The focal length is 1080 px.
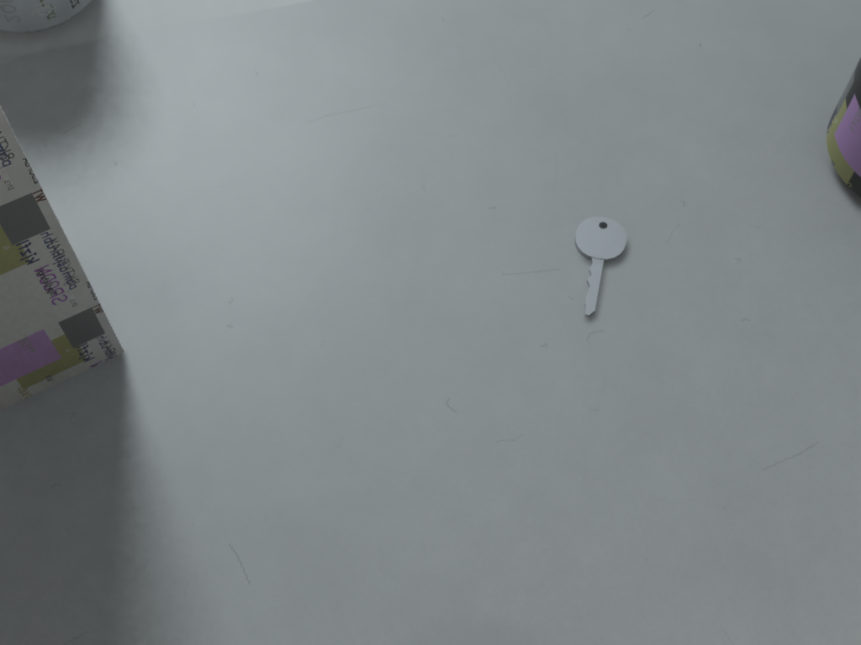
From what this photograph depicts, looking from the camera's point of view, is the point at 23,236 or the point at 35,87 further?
the point at 35,87

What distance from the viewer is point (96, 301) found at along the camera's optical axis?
0.437 metres

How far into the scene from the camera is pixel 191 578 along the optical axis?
0.426 metres

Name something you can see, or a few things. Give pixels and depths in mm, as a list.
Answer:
- key (599, 251): 499 mm

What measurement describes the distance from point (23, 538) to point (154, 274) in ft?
0.428

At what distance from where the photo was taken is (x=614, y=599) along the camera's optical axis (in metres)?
0.422

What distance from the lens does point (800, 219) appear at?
513 mm

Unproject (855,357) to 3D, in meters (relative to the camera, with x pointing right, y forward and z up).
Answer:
(0.187, 0.476, -0.015)

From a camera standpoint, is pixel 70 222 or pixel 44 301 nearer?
pixel 44 301

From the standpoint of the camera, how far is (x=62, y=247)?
1.315 ft

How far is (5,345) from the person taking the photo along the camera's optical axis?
0.428 m

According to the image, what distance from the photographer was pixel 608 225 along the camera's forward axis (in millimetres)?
507

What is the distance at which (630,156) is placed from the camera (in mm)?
531

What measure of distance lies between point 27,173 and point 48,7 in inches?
9.22

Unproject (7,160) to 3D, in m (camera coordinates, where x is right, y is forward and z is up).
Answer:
(-0.138, 0.354, 0.053)

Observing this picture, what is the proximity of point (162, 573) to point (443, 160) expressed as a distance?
0.234 m

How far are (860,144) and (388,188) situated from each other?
0.218 m

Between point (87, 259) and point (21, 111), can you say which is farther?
point (21, 111)
